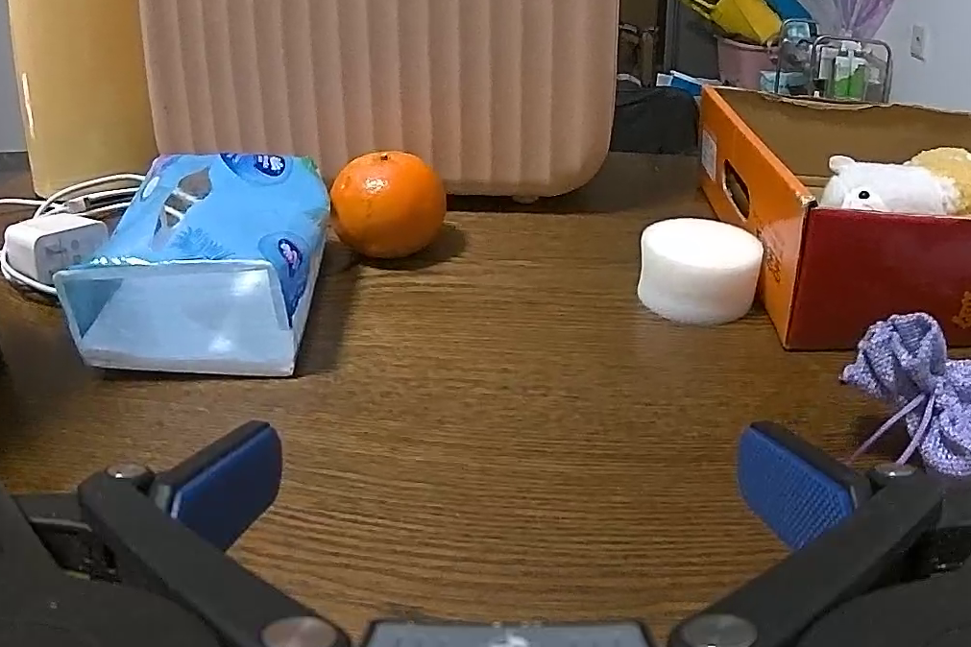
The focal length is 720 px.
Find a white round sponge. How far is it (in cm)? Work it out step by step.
Position in the image: (699, 268)
Endpoints: (641, 267), (758, 277)
Size in pixels = √((758 − 641)² + (277 − 267)²) = 117 px
Actual size ≈ 5.7 cm
Depth = focal length × actual size ÷ size in pixels = 720 × 5.7 ÷ 117 = 35.1 cm
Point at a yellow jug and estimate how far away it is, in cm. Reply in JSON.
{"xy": [75, 4], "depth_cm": 41.3}
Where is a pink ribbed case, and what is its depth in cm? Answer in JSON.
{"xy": [377, 9], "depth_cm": 39.5}
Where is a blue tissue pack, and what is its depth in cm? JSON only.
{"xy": [209, 263], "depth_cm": 26.4}
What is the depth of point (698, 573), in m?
0.199
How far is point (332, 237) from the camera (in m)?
0.413
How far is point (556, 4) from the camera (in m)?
0.389
